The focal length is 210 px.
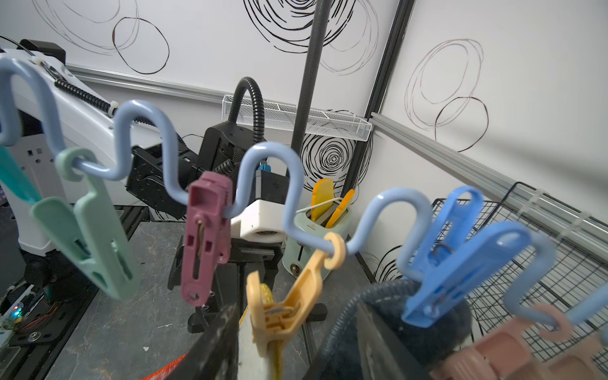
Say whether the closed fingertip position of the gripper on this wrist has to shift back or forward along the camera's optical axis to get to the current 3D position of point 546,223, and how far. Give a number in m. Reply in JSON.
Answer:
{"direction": "forward", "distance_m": 0.212}

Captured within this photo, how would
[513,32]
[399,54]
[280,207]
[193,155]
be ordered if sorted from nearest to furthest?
[280,207]
[193,155]
[513,32]
[399,54]

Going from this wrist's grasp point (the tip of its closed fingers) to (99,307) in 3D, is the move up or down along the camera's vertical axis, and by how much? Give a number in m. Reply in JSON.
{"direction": "down", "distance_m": 0.184}

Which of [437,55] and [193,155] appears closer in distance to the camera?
[193,155]

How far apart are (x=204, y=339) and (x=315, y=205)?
530 millimetres

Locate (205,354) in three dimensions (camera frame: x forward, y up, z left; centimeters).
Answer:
(6.4, -4.7, 2.8)

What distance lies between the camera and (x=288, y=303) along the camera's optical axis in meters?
0.104

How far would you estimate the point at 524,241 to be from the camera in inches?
2.71

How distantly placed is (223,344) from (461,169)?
502 mm

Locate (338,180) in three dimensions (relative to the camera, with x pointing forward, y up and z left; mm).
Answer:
(860, 32, -164)

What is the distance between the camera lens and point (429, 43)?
0.548 m

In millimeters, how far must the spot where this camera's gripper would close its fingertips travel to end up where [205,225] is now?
54

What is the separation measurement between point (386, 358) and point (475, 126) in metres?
0.531

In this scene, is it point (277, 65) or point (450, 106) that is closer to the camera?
point (450, 106)

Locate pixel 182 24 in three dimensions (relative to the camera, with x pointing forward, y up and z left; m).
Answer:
(0.533, 0.387, 0.290)

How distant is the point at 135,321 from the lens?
0.441 metres

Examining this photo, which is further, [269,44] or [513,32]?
[269,44]

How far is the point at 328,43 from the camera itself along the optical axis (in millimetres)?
624

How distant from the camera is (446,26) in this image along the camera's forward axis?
1.644 ft

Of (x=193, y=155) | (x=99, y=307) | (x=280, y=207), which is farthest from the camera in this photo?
(x=99, y=307)

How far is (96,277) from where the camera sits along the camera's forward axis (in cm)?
11.0

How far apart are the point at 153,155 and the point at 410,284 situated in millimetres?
280

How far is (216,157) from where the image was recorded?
23.4 centimetres

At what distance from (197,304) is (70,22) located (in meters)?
0.735

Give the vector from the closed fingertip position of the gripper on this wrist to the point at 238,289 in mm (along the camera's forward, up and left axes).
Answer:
(86, -29, 51)

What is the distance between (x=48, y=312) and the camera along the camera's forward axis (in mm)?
411

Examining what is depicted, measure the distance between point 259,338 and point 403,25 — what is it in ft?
2.626
